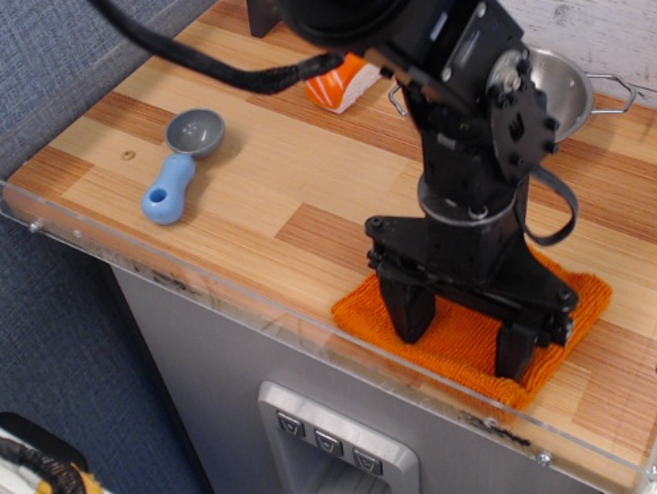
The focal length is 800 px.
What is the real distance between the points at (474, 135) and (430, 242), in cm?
6.5
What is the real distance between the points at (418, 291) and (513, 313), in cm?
5.7
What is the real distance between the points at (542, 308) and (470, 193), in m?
0.075
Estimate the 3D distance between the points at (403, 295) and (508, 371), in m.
0.061
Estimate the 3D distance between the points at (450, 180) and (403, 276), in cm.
8.1
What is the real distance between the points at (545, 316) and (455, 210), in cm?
7.1
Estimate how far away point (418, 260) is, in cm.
35.8
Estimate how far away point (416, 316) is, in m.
0.400
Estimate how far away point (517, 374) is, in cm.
37.0
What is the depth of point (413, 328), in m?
0.402
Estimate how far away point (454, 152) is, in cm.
29.7
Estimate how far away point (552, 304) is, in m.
0.336
